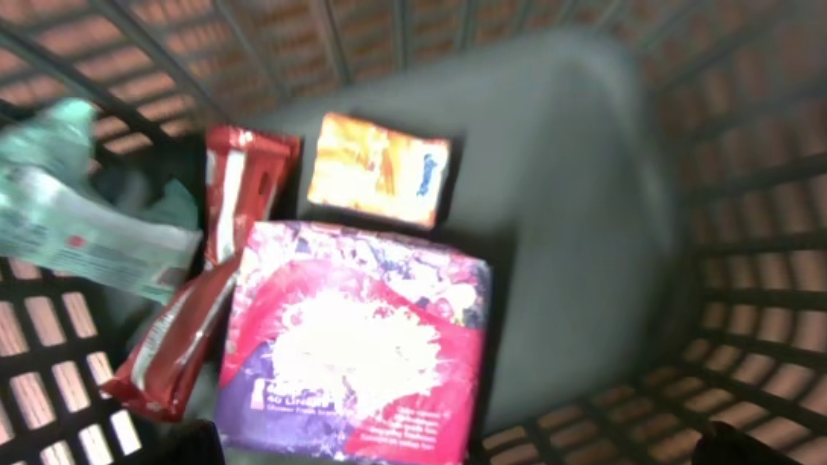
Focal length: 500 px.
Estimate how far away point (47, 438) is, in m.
0.23
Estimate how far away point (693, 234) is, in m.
0.32
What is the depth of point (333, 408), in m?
0.25
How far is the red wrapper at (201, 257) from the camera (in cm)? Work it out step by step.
Actual size ≈ 16.9 cm
Opposite edges: (133, 411), (258, 132)
Apparent size = sqrt((258 - 133)^2 + (411 - 132)^2) = 306 px
Distance = focal length * actual size / apparent size = 500 * 16.9 / 306 = 27.6 cm
